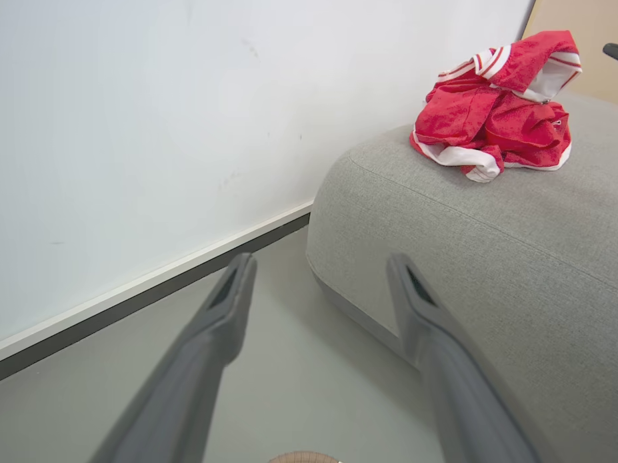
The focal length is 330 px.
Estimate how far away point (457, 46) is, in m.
1.030
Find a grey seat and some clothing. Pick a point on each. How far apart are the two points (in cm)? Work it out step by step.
Grey seat: pixel (520, 263), depth ≈ 35.2 cm
Clothing: pixel (493, 110), depth ≈ 40.8 cm
Offset across the image ≈ 19.1 cm
Depth offset = 40.8 − 35.2 = 5.6 cm
Straight-line distance = √(offset across the image² + depth offset²) = √(19.1² + 5.6²) = 19.9 cm
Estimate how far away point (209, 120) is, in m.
0.546
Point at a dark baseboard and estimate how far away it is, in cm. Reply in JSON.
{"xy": [87, 323], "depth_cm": 55.2}
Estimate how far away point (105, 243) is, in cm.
51.6
